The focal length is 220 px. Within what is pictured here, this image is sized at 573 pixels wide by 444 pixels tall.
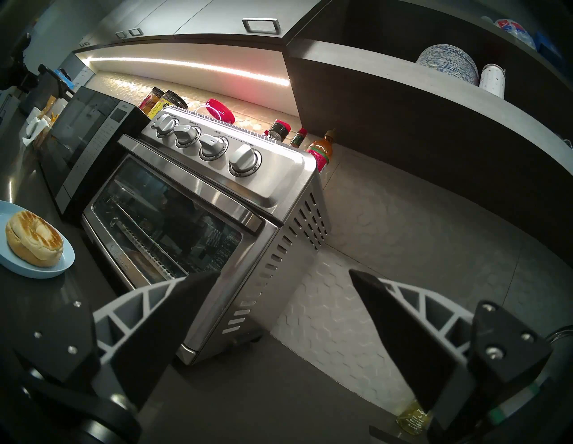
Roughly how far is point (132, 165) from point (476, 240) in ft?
2.787

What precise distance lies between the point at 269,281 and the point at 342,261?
323 millimetres

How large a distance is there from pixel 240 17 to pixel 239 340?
805 mm

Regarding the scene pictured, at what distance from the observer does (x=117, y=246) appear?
331mm

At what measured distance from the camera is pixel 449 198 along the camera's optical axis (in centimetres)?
57.9

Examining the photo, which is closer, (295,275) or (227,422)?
(227,422)

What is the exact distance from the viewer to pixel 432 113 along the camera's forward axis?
40.8 cm

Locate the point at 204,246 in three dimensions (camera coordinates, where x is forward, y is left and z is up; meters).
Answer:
(0.290, 0.108, -0.040)

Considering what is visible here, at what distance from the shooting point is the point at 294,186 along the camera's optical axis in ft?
0.937

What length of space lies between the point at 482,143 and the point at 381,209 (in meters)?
0.301

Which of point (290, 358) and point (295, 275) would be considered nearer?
point (295, 275)

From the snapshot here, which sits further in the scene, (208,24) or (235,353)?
(208,24)

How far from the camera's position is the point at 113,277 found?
13.75 inches

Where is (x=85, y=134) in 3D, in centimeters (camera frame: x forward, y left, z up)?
(46.1, 50.2, 20.9)

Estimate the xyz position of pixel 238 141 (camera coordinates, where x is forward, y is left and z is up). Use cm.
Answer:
(32.8, 6.8, 11.5)

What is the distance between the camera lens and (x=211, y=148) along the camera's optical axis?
0.324 meters

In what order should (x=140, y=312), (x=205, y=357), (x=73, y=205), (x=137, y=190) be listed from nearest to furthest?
(x=140, y=312) → (x=205, y=357) → (x=137, y=190) → (x=73, y=205)

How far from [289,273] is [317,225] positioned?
0.364 feet

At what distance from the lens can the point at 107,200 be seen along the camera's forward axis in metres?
0.382

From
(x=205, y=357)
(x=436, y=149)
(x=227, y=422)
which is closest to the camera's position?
(x=227, y=422)

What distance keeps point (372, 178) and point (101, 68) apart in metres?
2.349

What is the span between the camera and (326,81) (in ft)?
1.650

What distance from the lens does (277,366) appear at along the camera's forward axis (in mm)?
434
